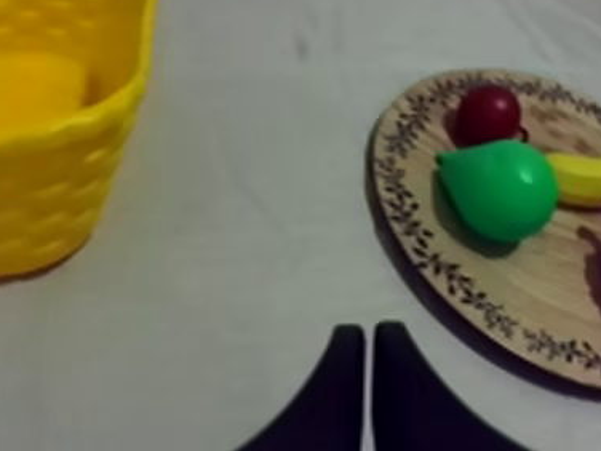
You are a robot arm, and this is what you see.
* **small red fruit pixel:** (488,114)
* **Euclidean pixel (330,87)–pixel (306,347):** 234 mm
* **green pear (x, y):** (502,189)
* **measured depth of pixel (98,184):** 298 mm
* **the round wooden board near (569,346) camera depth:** 348 mm
